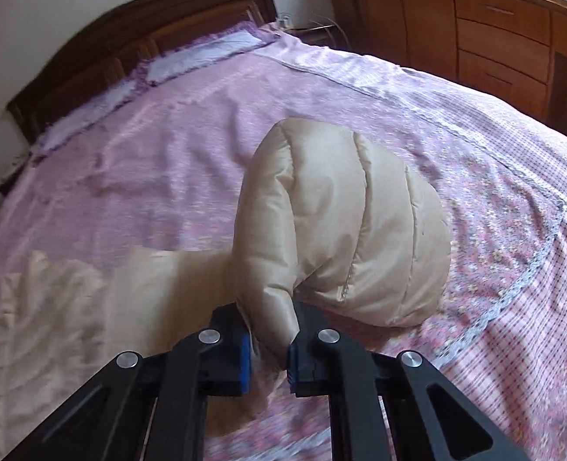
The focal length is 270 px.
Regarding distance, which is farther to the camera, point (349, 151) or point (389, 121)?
point (389, 121)

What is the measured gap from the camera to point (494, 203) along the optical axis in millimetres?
222

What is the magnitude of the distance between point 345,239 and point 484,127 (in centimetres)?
37.9

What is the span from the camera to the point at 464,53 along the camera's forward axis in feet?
2.89

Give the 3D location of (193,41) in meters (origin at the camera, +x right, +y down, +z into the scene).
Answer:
(-0.555, -1.195, 1.337)

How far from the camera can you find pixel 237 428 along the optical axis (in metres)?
0.14

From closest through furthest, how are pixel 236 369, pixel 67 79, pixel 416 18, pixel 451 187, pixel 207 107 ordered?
pixel 236 369 < pixel 451 187 < pixel 207 107 < pixel 416 18 < pixel 67 79

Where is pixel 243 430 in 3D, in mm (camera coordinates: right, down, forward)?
(-24, 136, 145)

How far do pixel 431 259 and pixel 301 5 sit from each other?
2183mm

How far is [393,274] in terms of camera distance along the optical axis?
0.393 feet

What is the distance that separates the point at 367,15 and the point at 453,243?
1861mm

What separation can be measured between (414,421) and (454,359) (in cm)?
13.9

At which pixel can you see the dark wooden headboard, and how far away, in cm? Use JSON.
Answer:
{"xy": [128, 32], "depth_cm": 117.9}

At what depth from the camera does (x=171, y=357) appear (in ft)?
0.21

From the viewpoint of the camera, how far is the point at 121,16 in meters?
1.09

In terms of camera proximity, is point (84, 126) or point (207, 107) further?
point (84, 126)

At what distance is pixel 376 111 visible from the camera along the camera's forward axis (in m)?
0.40

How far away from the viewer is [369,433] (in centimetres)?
4.2
